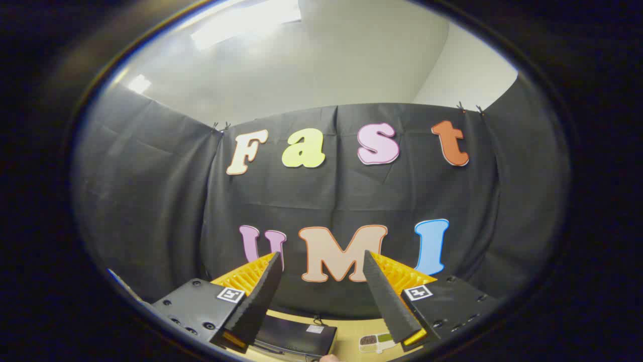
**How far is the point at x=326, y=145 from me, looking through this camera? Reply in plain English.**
Looks like 28.8 inches.

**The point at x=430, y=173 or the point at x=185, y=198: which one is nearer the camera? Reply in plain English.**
The point at x=430, y=173 is nearer.

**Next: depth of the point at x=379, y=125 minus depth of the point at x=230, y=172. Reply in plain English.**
Just about -6.3 inches.

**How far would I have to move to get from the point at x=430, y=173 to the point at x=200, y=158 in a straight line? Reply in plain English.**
It comes to 51.7 inches.

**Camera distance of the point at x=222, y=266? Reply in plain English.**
I'd estimate 28.9 inches.

